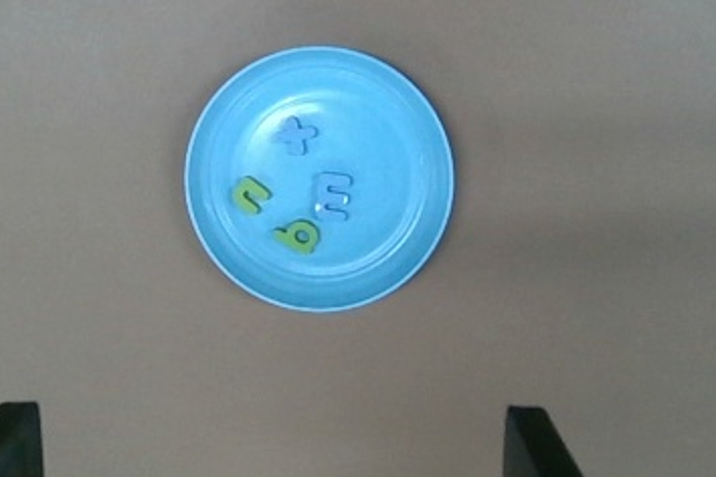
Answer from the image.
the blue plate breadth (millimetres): 199
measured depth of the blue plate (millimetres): 601
